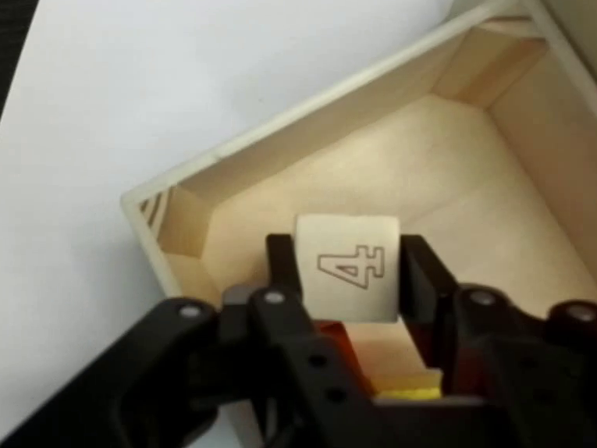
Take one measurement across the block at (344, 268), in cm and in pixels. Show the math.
Real span ≈ 3.0 cm
Opposite edges: (344, 321), (346, 214)
Span in pixels = √((346 - 344)² + (321 - 214)²) = 107 px
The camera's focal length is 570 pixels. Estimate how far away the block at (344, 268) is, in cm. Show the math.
Depth = focal length × real span / span in pixels = 570 × 3.0 / 107 = 16.0 cm
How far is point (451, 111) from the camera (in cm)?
22.1
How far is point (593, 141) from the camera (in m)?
0.163
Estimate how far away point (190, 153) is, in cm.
23.7
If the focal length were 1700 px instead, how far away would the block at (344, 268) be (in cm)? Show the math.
Depth = focal length × real span / span in pixels = 1700 × 3.0 / 107 = 47.7 cm
